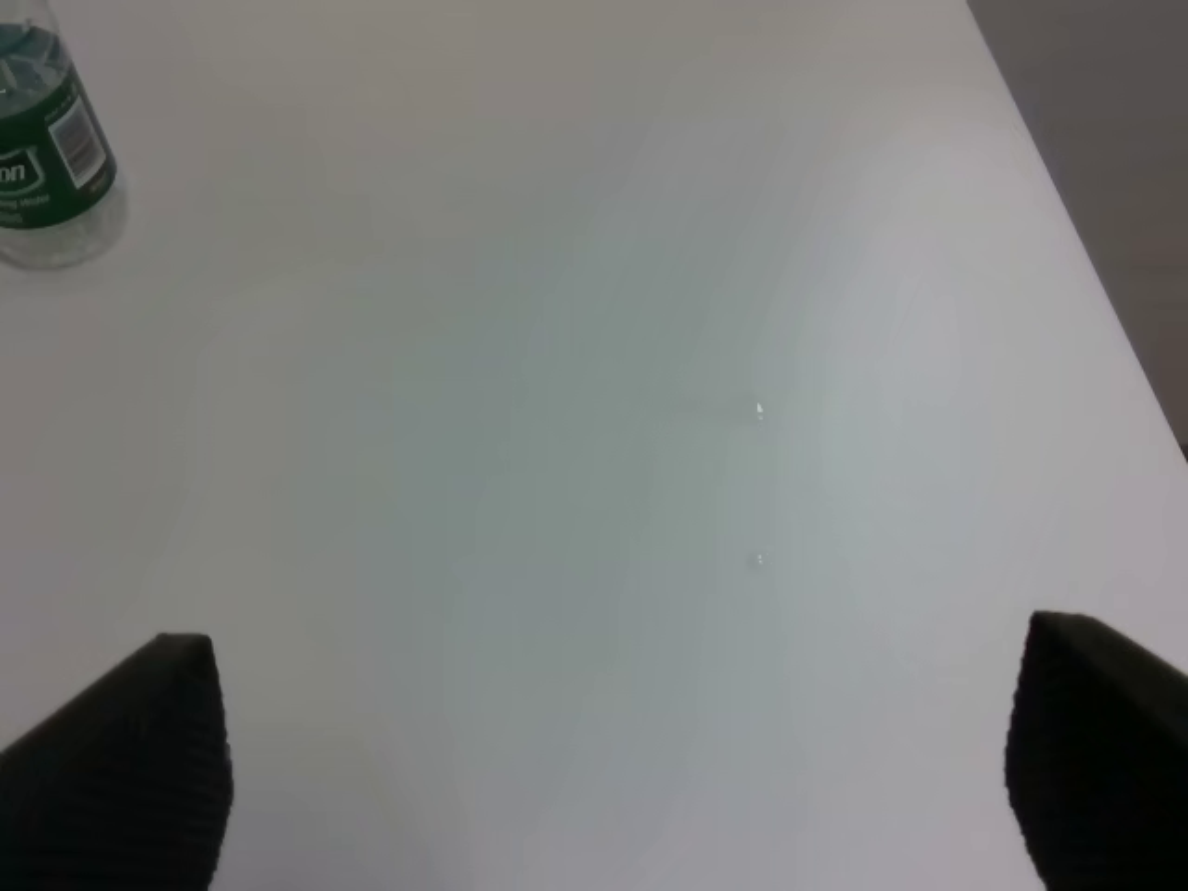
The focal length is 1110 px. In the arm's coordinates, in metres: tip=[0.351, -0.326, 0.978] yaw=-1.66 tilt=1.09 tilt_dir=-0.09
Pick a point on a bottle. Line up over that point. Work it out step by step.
Bottle: pixel (64, 199)
Spot straight below the gripper: below the image
Gap right in the image ≈ -0.207 m
Gap up in the image ≈ 0.304 m
Image right, in the arm's axes = (cos(yaw), sin(yaw)) = (cos(-1.66), sin(-1.66)) = (-0.089, -0.996)
Image up, in the arm's axes = (-sin(yaw), cos(yaw)) = (0.996, -0.089)
Move = gap right × image right + gap up × image up = -0.207 × (-0.089, -0.996) + 0.304 × (0.996, -0.089) = (0.321, 0.179) m
Goal = tip + move = (0.351, -0.326) + (0.321, 0.179) = (0.672, -0.147) m
Length of the move = √(0.321² + 0.179²) = 0.368 m
Already lined up (within 0.02 m)? 0.368 ≥ 0.02, so no
